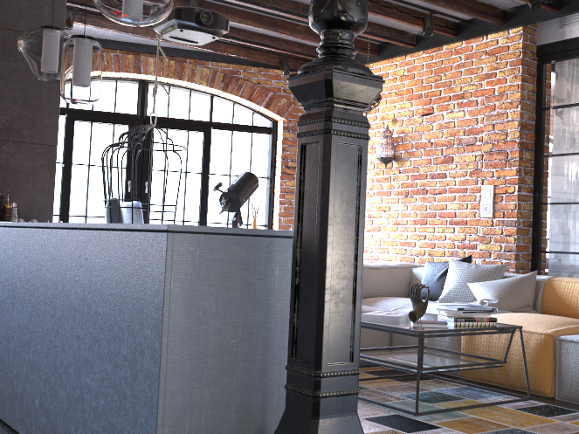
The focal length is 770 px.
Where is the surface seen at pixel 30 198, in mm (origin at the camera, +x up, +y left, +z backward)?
(113, 1577, -4851)

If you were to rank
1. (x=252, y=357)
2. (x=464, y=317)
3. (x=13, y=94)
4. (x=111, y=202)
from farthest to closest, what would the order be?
(x=111, y=202) → (x=13, y=94) → (x=464, y=317) → (x=252, y=357)

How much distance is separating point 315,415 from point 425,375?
9.32 feet

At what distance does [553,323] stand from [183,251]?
299 centimetres

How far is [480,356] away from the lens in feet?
13.8

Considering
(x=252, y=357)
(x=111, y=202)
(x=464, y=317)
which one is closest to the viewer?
(x=252, y=357)

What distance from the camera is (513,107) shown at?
5969 millimetres

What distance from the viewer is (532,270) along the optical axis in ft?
19.6

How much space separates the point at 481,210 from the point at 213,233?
433cm

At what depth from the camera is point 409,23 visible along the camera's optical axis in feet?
20.2

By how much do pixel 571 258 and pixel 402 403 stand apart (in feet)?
7.90

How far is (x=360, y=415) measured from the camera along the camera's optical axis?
143 inches

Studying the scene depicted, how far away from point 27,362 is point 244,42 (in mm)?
4582

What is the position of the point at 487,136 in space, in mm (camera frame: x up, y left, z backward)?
(652, -1607, -6175)

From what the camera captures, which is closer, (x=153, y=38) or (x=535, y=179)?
(x=535, y=179)

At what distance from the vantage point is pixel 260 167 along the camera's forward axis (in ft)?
151

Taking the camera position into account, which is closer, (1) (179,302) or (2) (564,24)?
(1) (179,302)

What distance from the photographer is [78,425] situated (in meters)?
2.60

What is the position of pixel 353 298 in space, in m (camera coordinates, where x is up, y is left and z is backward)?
(-0.22, -0.17, -2.08)

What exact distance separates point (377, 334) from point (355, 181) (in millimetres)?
3276

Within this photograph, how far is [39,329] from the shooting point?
300 centimetres

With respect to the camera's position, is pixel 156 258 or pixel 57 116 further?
pixel 57 116

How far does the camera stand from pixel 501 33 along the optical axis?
6.11m
